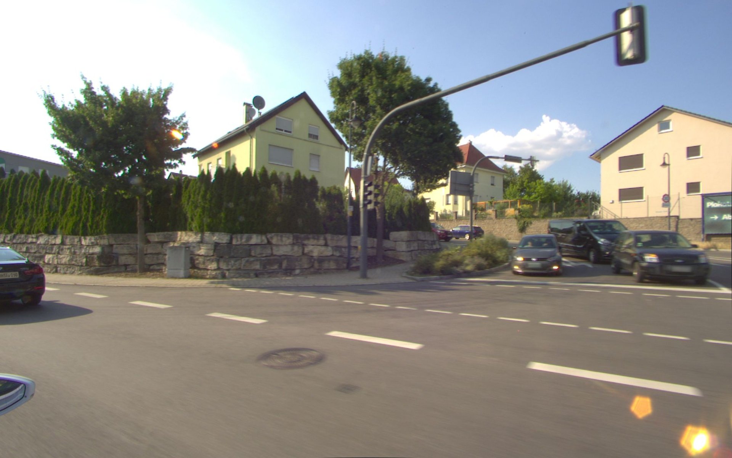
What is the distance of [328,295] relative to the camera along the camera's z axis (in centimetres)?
976

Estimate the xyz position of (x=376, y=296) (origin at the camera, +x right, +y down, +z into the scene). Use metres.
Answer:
(0.26, 1.49, 9.62)

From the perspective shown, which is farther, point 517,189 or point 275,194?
point 517,189

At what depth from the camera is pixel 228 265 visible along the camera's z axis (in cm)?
1429

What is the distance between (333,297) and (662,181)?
34.9 metres

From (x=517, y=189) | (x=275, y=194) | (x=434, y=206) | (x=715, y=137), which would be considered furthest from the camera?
(x=517, y=189)

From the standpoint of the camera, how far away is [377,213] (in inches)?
799

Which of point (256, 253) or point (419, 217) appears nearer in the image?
point (256, 253)

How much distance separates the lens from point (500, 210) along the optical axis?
41666mm

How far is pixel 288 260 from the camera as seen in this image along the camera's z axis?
48.2 ft

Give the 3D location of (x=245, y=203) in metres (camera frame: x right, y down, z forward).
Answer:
(-4.85, -1.26, 15.06)

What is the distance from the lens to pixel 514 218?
38.8 meters

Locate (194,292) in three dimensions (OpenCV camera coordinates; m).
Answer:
(-4.88, 1.52, 10.60)

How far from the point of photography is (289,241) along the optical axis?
49.0 feet

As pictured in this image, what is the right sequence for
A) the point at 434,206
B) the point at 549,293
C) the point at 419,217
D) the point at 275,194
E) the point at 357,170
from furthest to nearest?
1. the point at 357,170
2. the point at 434,206
3. the point at 419,217
4. the point at 275,194
5. the point at 549,293

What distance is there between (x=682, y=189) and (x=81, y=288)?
40215mm

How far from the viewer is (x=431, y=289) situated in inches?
425

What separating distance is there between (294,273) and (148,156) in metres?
7.59

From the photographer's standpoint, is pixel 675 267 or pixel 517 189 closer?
pixel 675 267

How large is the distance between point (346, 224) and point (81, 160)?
10367 millimetres

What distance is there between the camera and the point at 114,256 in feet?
54.8

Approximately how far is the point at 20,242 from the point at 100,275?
8727 mm

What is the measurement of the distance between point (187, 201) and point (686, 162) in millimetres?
37284
